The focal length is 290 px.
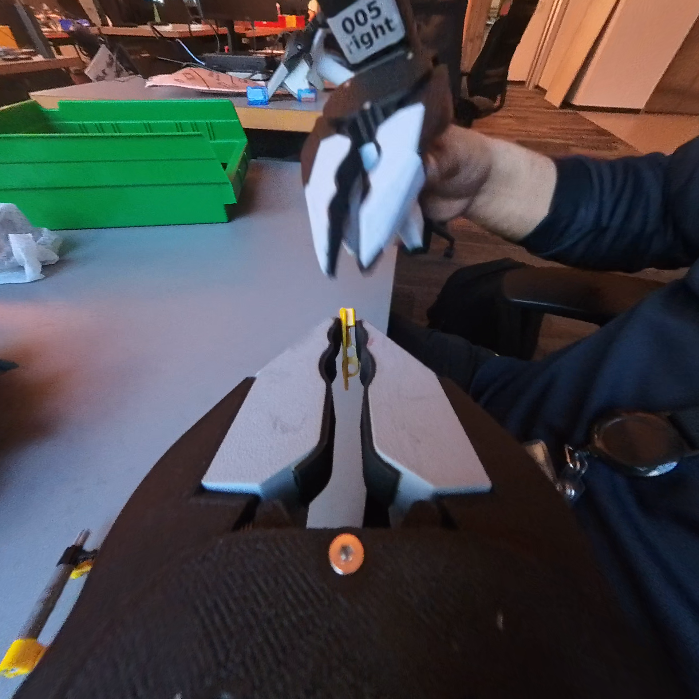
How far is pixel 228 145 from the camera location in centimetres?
48.5

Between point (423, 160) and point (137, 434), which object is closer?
point (423, 160)

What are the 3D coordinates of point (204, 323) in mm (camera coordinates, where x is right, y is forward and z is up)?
(-130, 263, 23)

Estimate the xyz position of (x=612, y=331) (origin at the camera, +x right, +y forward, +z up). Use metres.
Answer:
(0.191, 0.213, 0.013)

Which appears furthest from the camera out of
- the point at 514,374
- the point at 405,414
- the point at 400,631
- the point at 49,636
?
the point at 514,374

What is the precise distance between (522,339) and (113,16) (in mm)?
4224

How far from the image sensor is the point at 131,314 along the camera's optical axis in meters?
0.27

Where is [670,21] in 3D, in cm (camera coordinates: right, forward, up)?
(385.0, 351.5, 392.9)

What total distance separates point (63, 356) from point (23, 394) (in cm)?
3.7

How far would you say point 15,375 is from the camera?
0.22m

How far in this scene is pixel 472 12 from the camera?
253.8cm

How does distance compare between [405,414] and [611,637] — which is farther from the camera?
[405,414]

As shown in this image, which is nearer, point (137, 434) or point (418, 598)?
point (418, 598)

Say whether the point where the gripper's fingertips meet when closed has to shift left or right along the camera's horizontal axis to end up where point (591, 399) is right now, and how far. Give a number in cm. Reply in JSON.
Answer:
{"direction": "right", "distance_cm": 15.2}

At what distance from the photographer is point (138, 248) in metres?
0.35

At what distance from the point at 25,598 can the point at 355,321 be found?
0.20 m

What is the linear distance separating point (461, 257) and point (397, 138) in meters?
1.59

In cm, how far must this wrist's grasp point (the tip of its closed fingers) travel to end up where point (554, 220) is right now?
25.7

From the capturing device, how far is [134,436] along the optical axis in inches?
7.49

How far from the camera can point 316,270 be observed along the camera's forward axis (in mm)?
323

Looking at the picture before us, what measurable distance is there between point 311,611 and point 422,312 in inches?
51.39

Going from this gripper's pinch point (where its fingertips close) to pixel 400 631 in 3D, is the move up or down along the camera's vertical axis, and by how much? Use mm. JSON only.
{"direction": "down", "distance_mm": 55}

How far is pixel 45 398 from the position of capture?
0.21 meters

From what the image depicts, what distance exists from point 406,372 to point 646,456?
0.472ft

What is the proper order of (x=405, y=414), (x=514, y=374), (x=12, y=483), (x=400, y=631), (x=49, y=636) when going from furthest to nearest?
(x=514, y=374) → (x=12, y=483) → (x=49, y=636) → (x=405, y=414) → (x=400, y=631)

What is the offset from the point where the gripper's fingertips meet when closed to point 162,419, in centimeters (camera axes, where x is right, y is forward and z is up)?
(-12.6, 4.6, -6.2)

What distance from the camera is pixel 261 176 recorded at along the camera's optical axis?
519 mm
